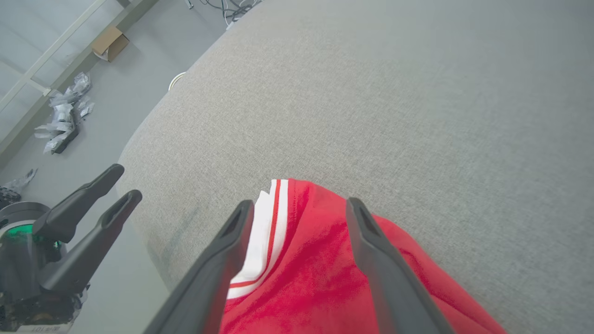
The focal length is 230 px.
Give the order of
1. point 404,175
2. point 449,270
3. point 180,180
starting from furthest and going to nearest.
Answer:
point 180,180 > point 404,175 > point 449,270

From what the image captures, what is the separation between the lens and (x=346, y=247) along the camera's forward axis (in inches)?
5.63

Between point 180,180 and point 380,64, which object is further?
point 180,180

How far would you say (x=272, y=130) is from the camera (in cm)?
25.6

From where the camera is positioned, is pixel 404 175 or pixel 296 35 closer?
pixel 404 175

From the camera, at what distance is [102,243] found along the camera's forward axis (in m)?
0.153

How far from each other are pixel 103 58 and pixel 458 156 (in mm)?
2123

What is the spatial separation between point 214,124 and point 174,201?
0.112 metres

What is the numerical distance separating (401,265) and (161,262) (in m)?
0.282

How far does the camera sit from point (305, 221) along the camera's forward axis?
0.154 metres

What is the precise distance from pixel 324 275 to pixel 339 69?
22.0 cm

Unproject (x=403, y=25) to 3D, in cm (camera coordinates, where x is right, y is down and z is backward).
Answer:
(12.2, -18.2, -25.5)

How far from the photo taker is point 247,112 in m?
0.285

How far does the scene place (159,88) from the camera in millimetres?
1192

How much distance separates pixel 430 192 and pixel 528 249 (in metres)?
0.065

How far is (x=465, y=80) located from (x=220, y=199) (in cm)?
26.2

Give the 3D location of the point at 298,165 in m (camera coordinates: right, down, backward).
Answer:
(0.002, -0.019, -0.223)

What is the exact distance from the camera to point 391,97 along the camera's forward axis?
0.216m

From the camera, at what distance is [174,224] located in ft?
0.891

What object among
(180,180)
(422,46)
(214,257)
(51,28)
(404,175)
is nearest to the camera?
(214,257)

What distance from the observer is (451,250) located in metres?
0.150

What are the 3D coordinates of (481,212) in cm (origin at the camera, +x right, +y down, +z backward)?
(12.6, 1.9, -15.2)

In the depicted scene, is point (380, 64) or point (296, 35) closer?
point (380, 64)
